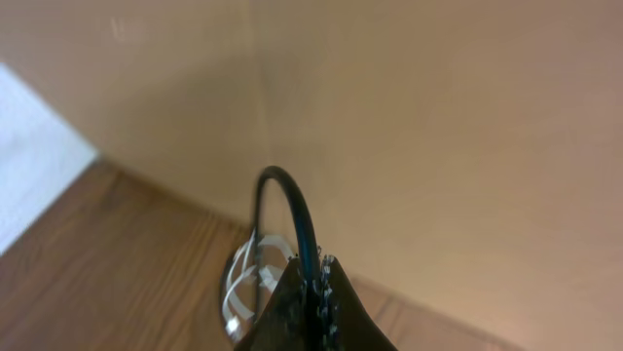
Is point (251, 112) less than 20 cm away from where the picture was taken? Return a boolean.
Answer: false
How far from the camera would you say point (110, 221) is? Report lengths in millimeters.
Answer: 539 mm
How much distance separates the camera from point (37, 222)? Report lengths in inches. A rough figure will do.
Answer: 21 in
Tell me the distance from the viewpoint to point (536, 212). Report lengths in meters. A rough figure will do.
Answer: 0.22 m
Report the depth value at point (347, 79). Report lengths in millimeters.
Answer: 197 mm
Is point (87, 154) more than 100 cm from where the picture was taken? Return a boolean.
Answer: false
